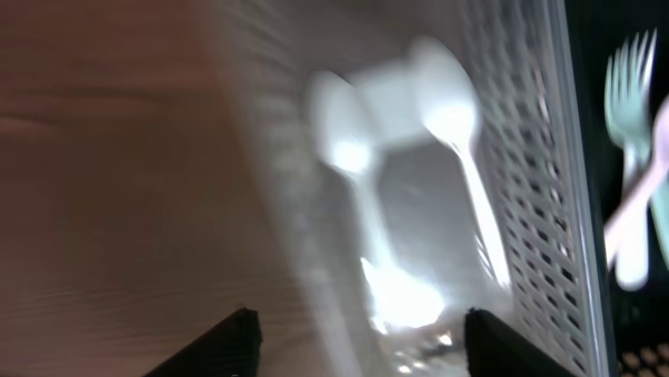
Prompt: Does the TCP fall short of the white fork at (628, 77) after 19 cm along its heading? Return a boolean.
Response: False

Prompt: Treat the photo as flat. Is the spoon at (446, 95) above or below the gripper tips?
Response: Above

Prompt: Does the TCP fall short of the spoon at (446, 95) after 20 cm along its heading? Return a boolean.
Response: False

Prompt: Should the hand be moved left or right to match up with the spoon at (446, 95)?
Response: right

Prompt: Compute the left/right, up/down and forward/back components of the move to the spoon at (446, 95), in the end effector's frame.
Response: 5.5 cm to the right, then 3.2 cm up, then 16.2 cm forward

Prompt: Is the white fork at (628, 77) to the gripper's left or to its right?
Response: right

